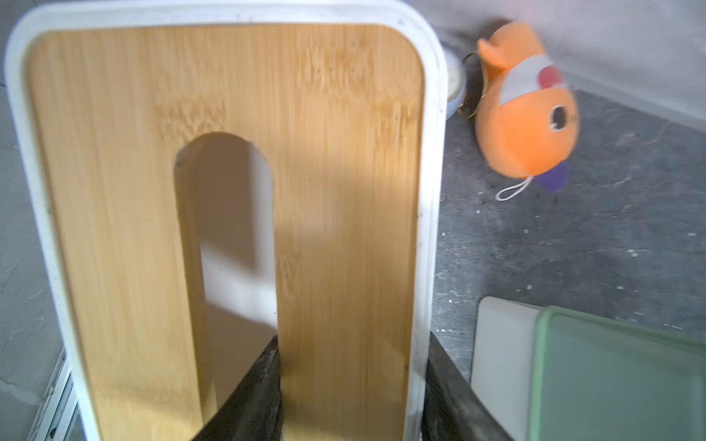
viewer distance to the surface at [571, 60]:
380 mm
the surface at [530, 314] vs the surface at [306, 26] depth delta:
169 mm
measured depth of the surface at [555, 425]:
196 mm
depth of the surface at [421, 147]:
72 mm
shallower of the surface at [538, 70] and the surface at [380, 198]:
the surface at [380, 198]
